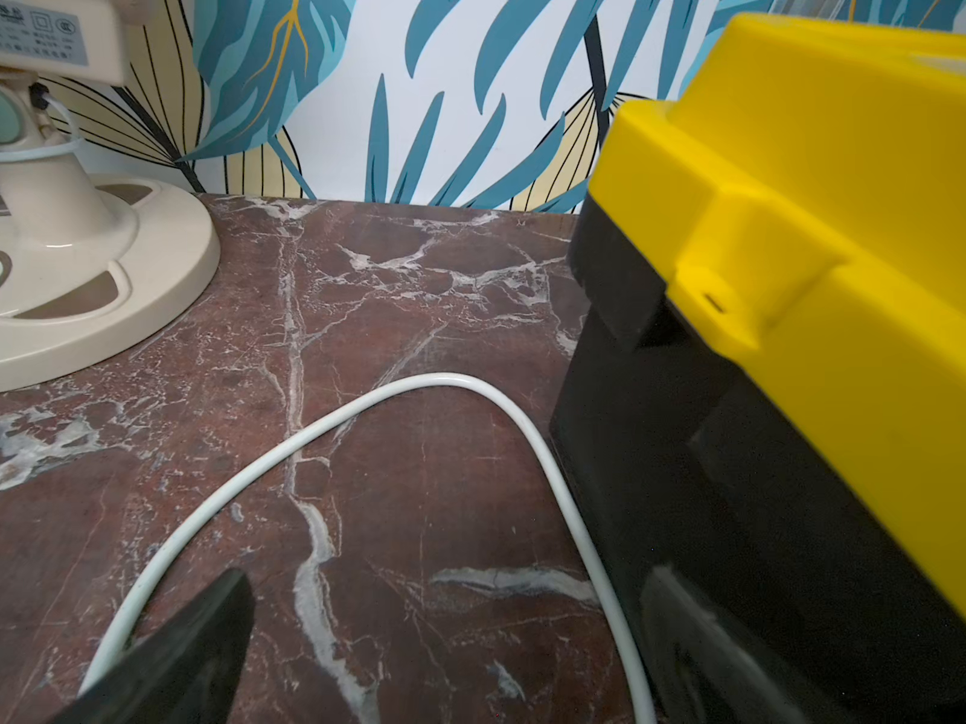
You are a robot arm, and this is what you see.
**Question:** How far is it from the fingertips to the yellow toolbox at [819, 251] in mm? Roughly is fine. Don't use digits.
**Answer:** one hundred one millimetres

